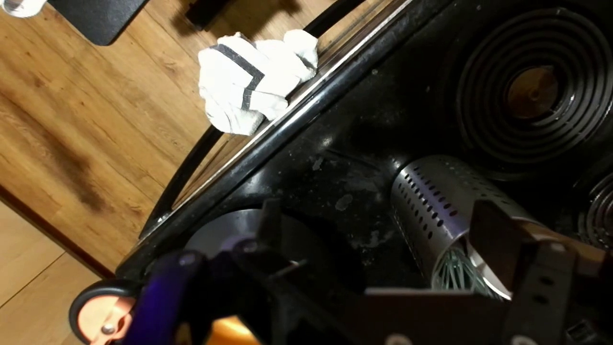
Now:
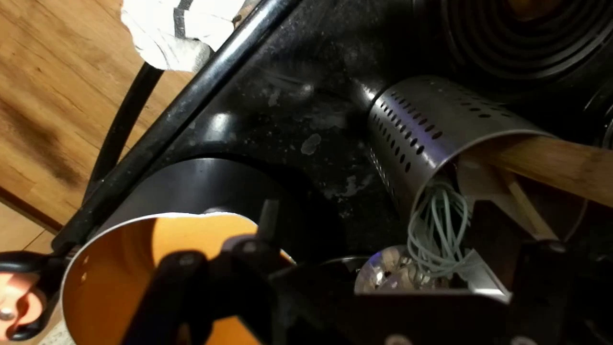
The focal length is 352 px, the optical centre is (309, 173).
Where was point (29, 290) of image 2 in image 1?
[129, 311]
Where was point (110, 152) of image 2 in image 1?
[170, 194]
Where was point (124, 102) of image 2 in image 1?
[189, 155]
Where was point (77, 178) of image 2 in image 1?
[102, 204]
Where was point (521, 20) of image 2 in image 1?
[519, 118]
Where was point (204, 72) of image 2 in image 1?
[264, 140]
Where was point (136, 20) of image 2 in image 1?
[213, 95]
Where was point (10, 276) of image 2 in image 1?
[117, 298]
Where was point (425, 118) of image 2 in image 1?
[443, 196]
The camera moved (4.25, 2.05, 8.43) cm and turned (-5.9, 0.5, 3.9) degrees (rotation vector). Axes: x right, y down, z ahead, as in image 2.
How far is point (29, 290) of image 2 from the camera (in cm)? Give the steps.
Match in image 1: (129, 311)
Lens distortion: small
With the camera's turn undone = (129, 311) rotated by (5.9, -0.5, -3.9) degrees = (140, 283)
Disparity in x = 140 - 29 = 111 px
Pixels from centre = 140 - 309 = -169 px
Depth = (focal length × move right - pixels from centre × move ahead) / disparity = (352 × 4.25 - (-169) × 8.43) / 111 = (1496 - (-1424.67)) / 111 = 2920.67 / 111 = 26.3 cm
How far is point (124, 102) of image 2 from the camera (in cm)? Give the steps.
Match in image 1: (189, 155)
Lens distortion: small
With the camera's turn undone = (189, 155) rotated by (5.9, -0.5, -3.9) degrees = (182, 127)
Disparity in x = 182 - 124 = 58 px
Pixels from centre = 182 - 309 = -127 px
Depth = (focal length × move right - pixels from centre × move ahead) / disparity = (352 × 4.25 - (-127) × 8.43) / 58 = (1496 - (-1070.61)) / 58 = 2566.61 / 58 = 44.3 cm
